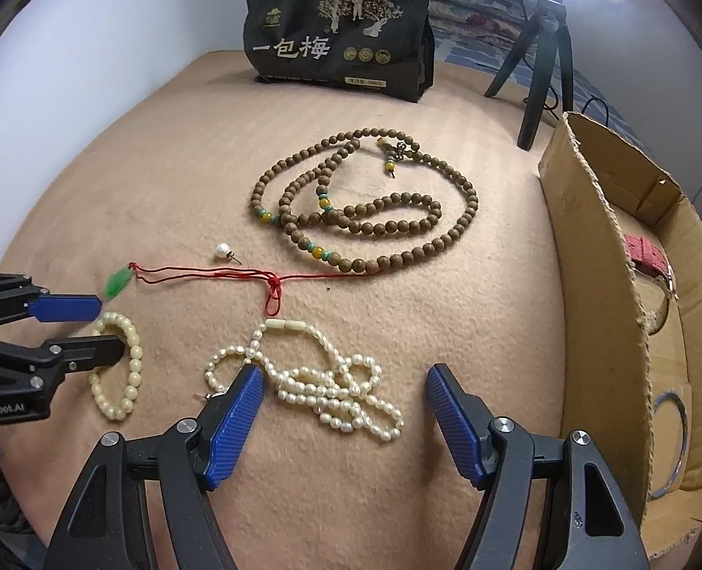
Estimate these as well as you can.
Operator: I want to know how far the surface at (505, 343) is from the camera.
Robot: 11.9 centimeters
Operator: Depth check: which is nearer the camera, the surface at (586, 312) or the surface at (218, 181)?
Robot: The surface at (586, 312)
Operator: Would you say the surface at (387, 59) lies more than 10 centimeters from where the camera is? True or false?
Robot: True
Operator: Range to the surface at (375, 538)?
Robot: 7.9 centimeters
